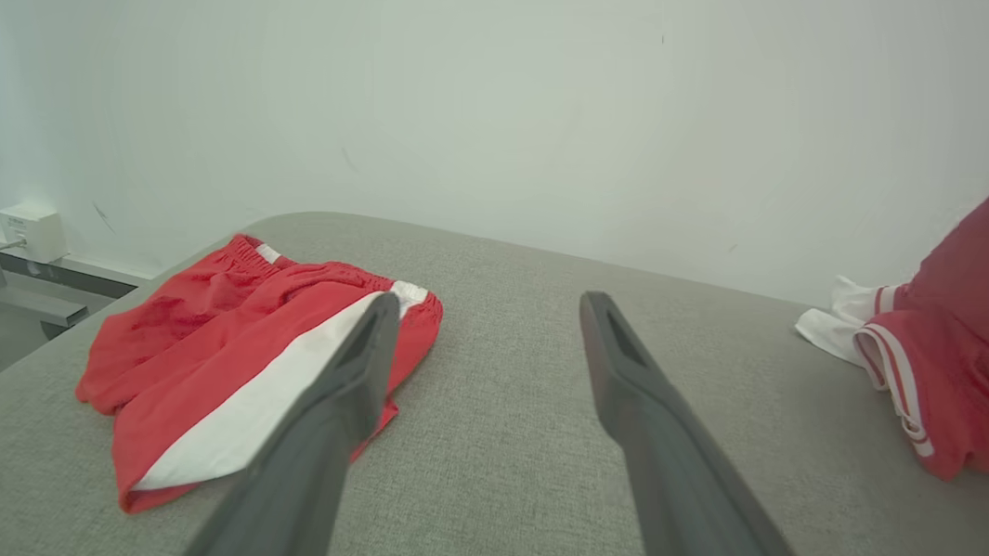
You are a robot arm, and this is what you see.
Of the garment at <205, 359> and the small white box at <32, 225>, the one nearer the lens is the garment.
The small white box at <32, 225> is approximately 10 centimetres in width.
